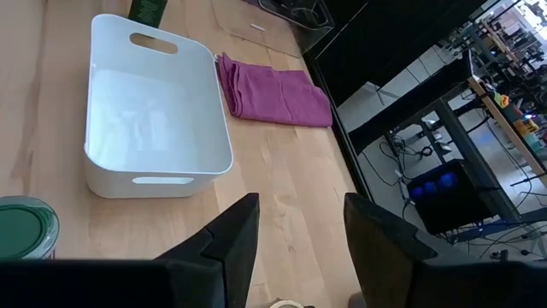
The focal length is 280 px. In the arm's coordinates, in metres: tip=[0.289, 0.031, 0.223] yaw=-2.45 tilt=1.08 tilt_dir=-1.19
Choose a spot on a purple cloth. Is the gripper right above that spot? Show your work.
Purple cloth: at (270, 95)
Spot straight below the gripper: (167, 296)
Offset right in the picture ~ 0.107 m
Offset up in the picture ~ 0.345 m
Picture right, in the arm's axes = (cos(yaw), sin(yaw)) = (cos(-2.45), sin(-2.45)) = (-0.770, -0.638)
Picture up, in the arm's axes = (-sin(yaw), cos(yaw)) = (0.638, -0.770)
Move = offset right * picture right + offset up * picture up = 0.107 * (-0.770, -0.638) + 0.345 * (0.638, -0.770) = (0.138, -0.334) m
Goal = tip + move = (0.289, 0.031) + (0.138, -0.334) = (0.427, -0.303) m
Distance to move = sqrt(0.138**2 + (-0.334)**2) = 0.361 m
Lined up (within 0.02 m)? 0.361 >= 0.02, so no
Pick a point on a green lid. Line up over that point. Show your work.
Green lid: at (21, 219)
Spot straight below the gripper: (167, 296)
Offset right in the picture ~ -0.111 m
Offset up in the picture ~ 0.014 m
Picture right, in the arm's axes = (cos(yaw), sin(yaw)) = (cos(-2.45), sin(-2.45)) = (-0.770, -0.638)
Picture up, in the arm's axes = (-sin(yaw), cos(yaw)) = (0.638, -0.770)
Move = offset right * picture right + offset up * picture up = -0.111 * (-0.770, -0.638) + 0.014 * (0.638, -0.770) = (0.094, 0.060) m
Goal = tip + move = (0.289, 0.031) + (0.094, 0.060) = (0.383, 0.091) m
Distance to move = sqrt(0.094**2 + 0.060**2) = 0.112 m
Lined up before moving (within 0.02 m)? 0.112 >= 0.02, so no
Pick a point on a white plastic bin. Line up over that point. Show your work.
White plastic bin: at (158, 148)
Spot straight below the gripper: (167, 296)
Offset right in the picture ~ -0.049 m
Offset up in the picture ~ 0.164 m
Picture right, in the arm's axes = (cos(yaw), sin(yaw)) = (cos(-2.45), sin(-2.45)) = (-0.770, -0.638)
Picture up, in the arm's axes = (-sin(yaw), cos(yaw)) = (0.638, -0.770)
Move = offset right * picture right + offset up * picture up = -0.049 * (-0.770, -0.638) + 0.164 * (0.638, -0.770) = (0.142, -0.095) m
Goal = tip + move = (0.289, 0.031) + (0.142, -0.095) = (0.431, -0.064) m
Distance to move = sqrt(0.142**2 + (-0.095)**2) = 0.171 m
Lined up before moving (within 0.02 m)? 0.171 >= 0.02, so no
